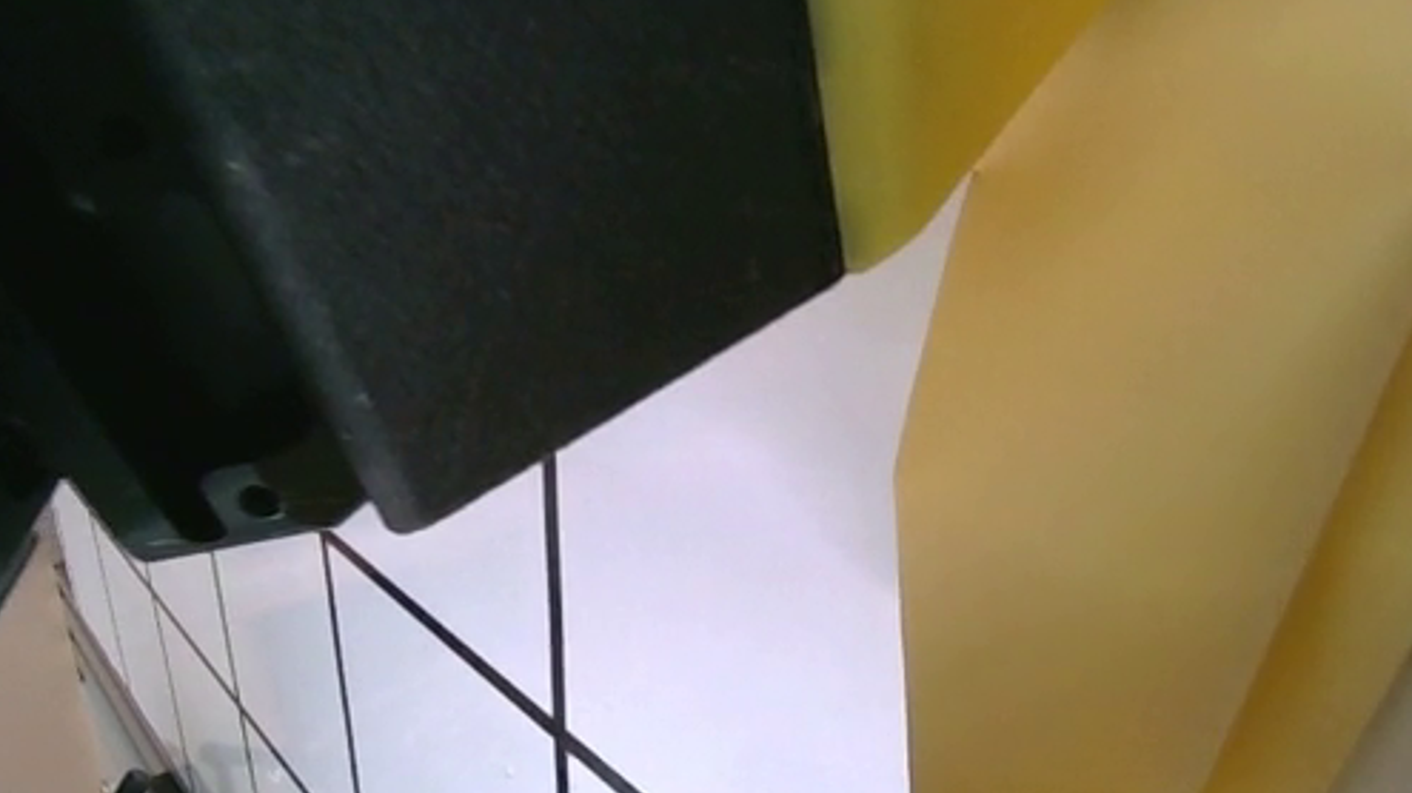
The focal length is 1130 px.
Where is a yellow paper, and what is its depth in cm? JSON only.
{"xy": [1208, 223], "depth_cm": 8.1}
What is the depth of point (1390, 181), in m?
0.07
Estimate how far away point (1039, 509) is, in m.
0.10
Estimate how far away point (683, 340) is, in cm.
6.7
